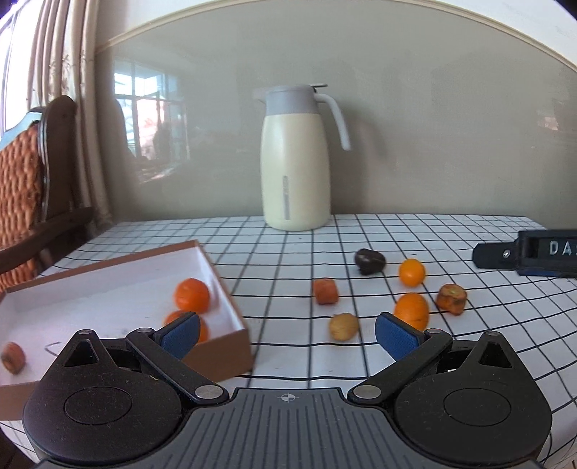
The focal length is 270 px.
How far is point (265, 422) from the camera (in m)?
0.050
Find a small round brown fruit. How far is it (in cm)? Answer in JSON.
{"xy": [343, 326], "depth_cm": 22.4}
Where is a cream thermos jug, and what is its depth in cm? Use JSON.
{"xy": [295, 175], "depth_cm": 45.9}
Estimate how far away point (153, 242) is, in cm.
48.7
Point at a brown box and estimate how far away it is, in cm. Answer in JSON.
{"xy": [115, 297], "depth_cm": 30.0}
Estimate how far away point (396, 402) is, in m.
0.054
